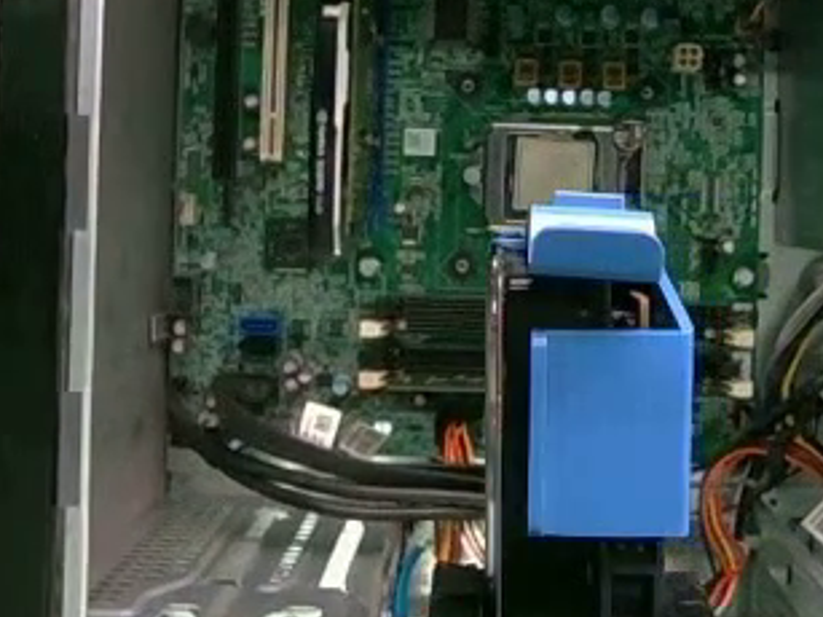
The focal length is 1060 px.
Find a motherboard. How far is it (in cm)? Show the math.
Pixel: (408, 68)
Edge pixels: (177, 144), (758, 165)
Apparent size = √((758 − 177)² + (165 − 144)²) = 581 px
Actual size ≈ 24.3 cm
Depth = focal length × actual size / apparent size = 1060 × 24.3 / 581 = 44.3 cm
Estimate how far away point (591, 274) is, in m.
0.13
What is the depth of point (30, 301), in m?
0.28
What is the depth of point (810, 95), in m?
0.41
